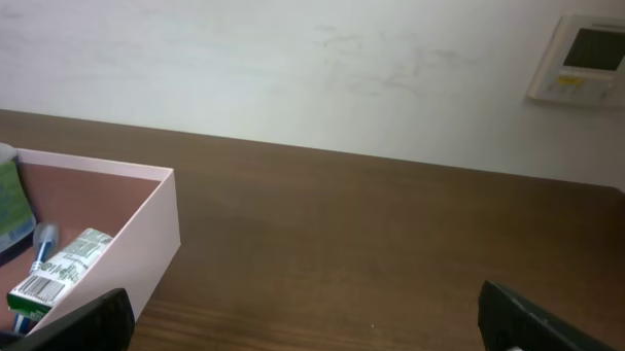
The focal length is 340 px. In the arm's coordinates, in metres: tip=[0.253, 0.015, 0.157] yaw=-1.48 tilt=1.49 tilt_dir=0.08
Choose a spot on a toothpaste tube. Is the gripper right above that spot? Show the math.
Toothpaste tube: at (49, 283)
Going straight down, the gripper lands: below the image
Offset right in the image ≈ -0.171 m
Offset up in the image ≈ 0.112 m
Image right, in the arm's axes = (cos(yaw), sin(yaw)) = (cos(-1.48), sin(-1.48)) = (0.091, -0.996)
Image up, in the arm's axes = (-sin(yaw), cos(yaw)) = (0.996, 0.091)
Move = offset right × image right + offset up × image up = -0.171 × (0.091, -0.996) + 0.112 × (0.996, 0.091) = (0.096, 0.181) m
Target = tip + move = (0.253, 0.015) + (0.096, 0.181) = (0.349, 0.196) m
Distance to move = √(0.096² + 0.181²) = 0.205 m
Lined up (within 0.02 m)? 0.205 ≥ 0.02, so no
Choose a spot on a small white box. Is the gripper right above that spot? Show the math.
Small white box: at (108, 196)
Going straight down, the gripper lands: below the image
Offset right in the image ≈ -0.176 m
Offset up in the image ≈ 0.218 m
Image right, in the arm's axes = (cos(yaw), sin(yaw)) = (cos(-1.48), sin(-1.48)) = (0.091, -0.996)
Image up, in the arm's axes = (-sin(yaw), cos(yaw)) = (0.996, 0.091)
Move = offset right × image right + offset up × image up = -0.176 × (0.091, -0.996) + 0.218 × (0.996, 0.091) = (0.201, 0.195) m
Target = tip + move = (0.253, 0.015) + (0.201, 0.195) = (0.454, 0.210) m
Distance to move = √(0.201² + 0.195²) = 0.280 m
Lined up (within 0.02 m)? 0.280 ≥ 0.02, so no
